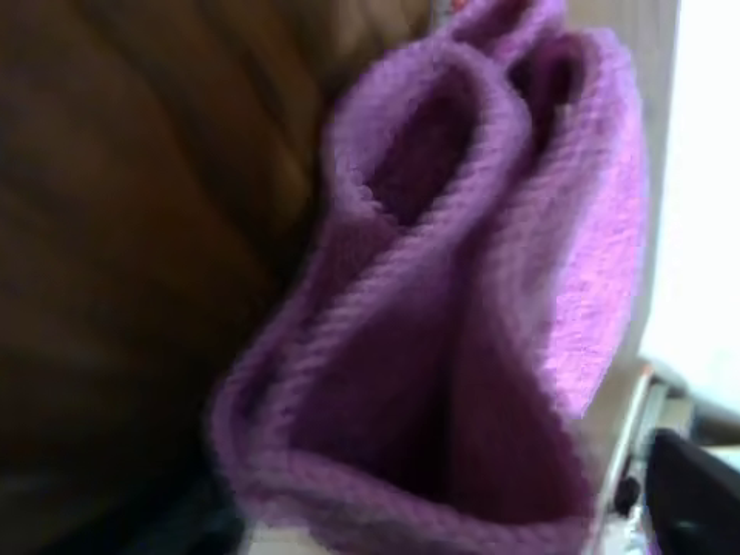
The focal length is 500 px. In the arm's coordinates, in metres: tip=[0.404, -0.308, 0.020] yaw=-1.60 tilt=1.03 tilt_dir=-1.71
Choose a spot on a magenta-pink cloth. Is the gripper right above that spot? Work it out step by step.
Magenta-pink cloth: pixel (400, 393)
Going straight down, the gripper lands at: (432, 456)
Gap right in the image ≈ -0.007 m
Gap up in the image ≈ 0.021 m
Image right, in the arm's axes = (cos(yaw), sin(yaw)) = (cos(-1.60), sin(-1.60)) = (-0.029, -1.000)
Image up, in the arm's axes = (-sin(yaw), cos(yaw)) = (1.000, -0.029)
Move = gap right × image right + gap up × image up = -0.007 × (-0.029, -1.000) + 0.021 × (1.000, -0.029) = (0.021, 0.006) m
Goal = tip + move = (0.404, -0.308) + (0.021, 0.006) = (0.425, -0.302) m
Length of the move = √(0.021² + 0.006²) = 0.022 m
Lined up (within 0.02 m)? 0.022 ≥ 0.02, so no
